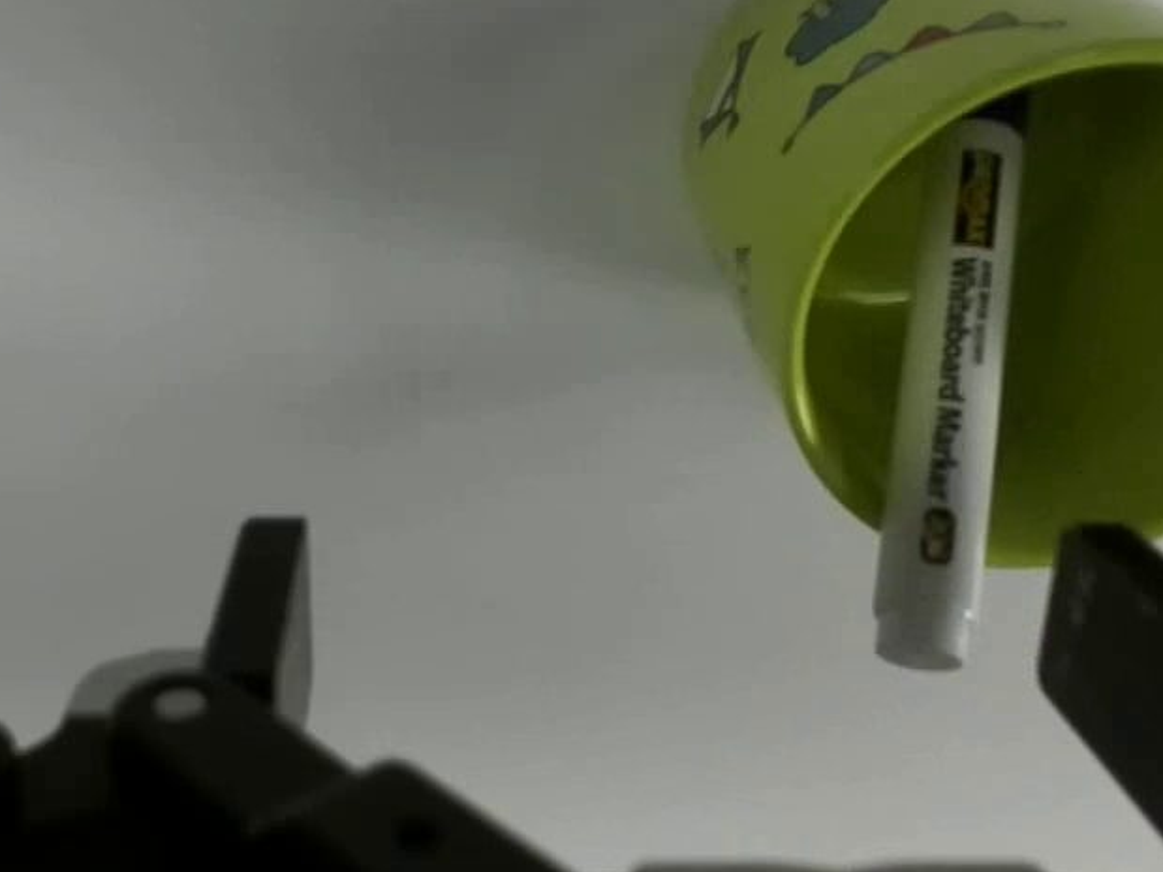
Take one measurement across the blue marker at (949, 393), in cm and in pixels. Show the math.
Real span: about 1.4 cm
Opposite edges: (901, 389), (1000, 399)
Span in pixels = sqrt((1000 - 901)^2 + (399 - 389)^2) = 100 px
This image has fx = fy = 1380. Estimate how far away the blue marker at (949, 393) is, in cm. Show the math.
Distance from the camera = focal length * real span / span in pixels = 1380 * 1.4 / 100 = 19.3 cm
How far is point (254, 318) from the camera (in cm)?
30.1
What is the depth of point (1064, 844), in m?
0.385
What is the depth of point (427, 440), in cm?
31.7
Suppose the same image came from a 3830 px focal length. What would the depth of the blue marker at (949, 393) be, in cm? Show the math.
Distance from the camera = focal length * real span / span in pixels = 3830 * 1.4 / 100 = 53.6 cm
